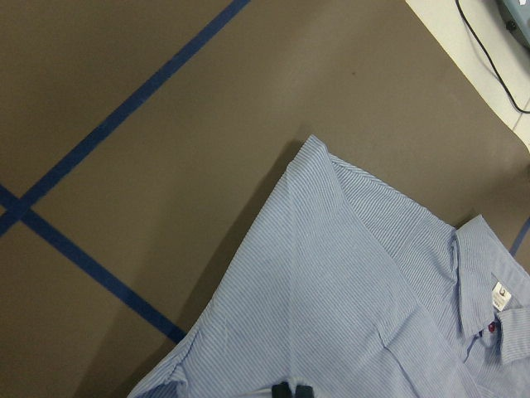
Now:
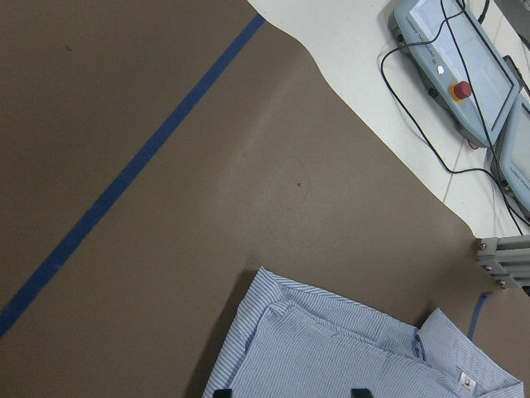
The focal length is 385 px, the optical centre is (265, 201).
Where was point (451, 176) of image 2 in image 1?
[521, 114]
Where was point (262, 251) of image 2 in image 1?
[312, 125]
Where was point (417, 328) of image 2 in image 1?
[456, 229]
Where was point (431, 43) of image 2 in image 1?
out of view
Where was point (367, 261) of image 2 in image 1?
[412, 157]
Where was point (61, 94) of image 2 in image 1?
out of view
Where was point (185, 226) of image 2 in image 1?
[246, 89]
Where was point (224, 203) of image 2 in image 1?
[282, 76]
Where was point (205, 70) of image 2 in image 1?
out of view
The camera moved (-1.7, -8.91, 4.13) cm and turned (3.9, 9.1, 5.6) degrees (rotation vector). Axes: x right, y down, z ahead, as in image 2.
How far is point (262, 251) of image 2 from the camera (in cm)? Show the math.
Match in image 1: (312, 125)
Lens distortion: small
Without the rotation = (312, 125) rotated by (-3.9, -9.1, -5.6) degrees = (244, 151)
Parallax in y = 151 - 251 = -100 px
Pixels from centre = 151 - 201 = -50 px
Depth = (focal length × move down - pixels from centre × move ahead) / parallax = (385 × (-8.91) - (-50) × 4.13) / (-100) = (-3430.35 - (-206.5)) / (-100) = -3223.85 / (-100) = 32.2 cm
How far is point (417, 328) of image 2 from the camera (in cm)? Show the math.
Match in image 1: (456, 229)
Lens distortion: small
Without the rotation = (456, 229) rotated by (-3.9, -9.1, -5.6) degrees = (389, 238)
Parallax in y = 238 - 328 = -90 px
Pixels from centre = 238 - 201 = 37 px
Depth = (focal length × move down - pixels from centre × move ahead) / parallax = (385 × (-8.91) - 37 × 4.13) / (-90) = (-3430.35 - 152.81) / (-90) = -3583.16 / (-90) = 39.8 cm
